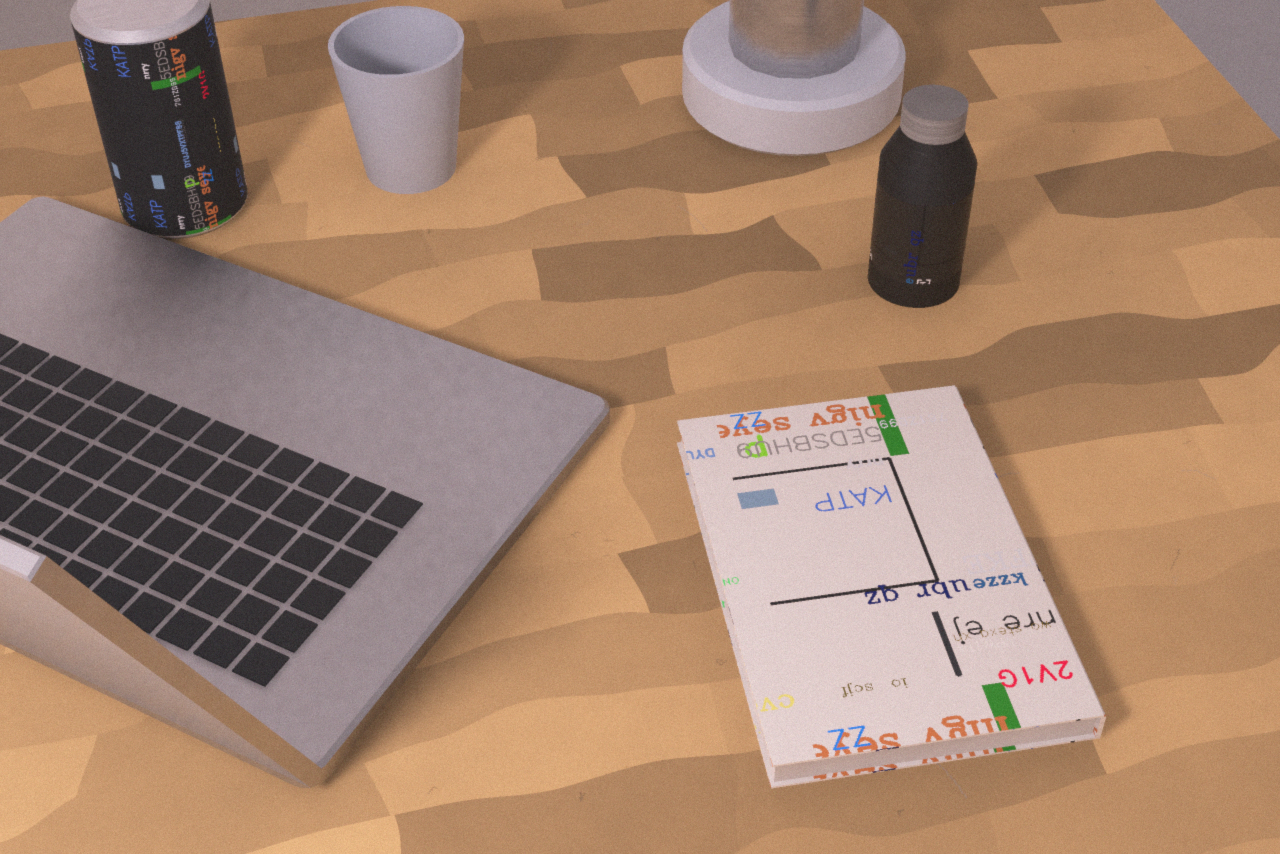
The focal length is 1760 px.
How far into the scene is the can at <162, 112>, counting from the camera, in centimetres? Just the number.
85
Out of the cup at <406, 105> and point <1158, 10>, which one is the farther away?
point <1158, 10>
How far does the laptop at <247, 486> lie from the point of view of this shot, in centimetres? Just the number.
76
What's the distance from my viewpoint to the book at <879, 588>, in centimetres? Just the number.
71
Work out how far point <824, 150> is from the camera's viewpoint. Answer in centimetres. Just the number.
95
